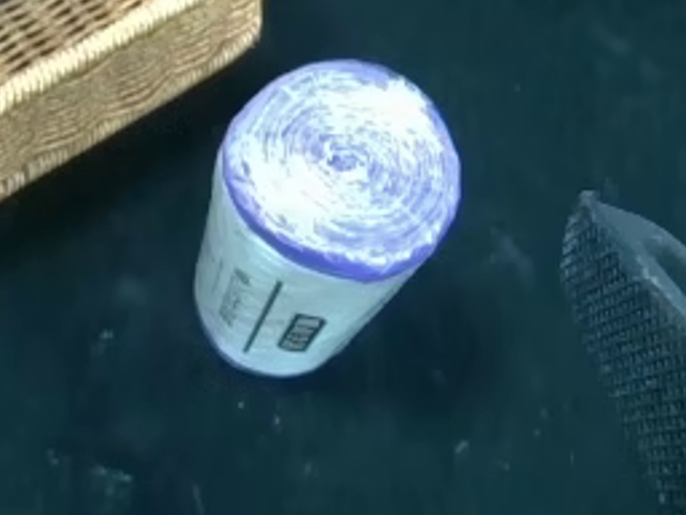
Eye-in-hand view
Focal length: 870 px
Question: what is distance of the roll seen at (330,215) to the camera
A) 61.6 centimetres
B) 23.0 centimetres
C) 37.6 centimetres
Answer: B

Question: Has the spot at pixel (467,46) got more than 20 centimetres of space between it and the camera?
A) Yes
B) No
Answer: A

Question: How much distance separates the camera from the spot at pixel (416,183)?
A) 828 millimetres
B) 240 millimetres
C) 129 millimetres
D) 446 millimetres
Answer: B

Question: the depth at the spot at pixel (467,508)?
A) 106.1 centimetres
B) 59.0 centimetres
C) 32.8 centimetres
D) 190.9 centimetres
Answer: C

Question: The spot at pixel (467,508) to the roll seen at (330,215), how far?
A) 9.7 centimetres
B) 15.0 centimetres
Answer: B

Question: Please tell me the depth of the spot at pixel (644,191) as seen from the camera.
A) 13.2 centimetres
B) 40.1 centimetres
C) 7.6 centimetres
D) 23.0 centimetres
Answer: B

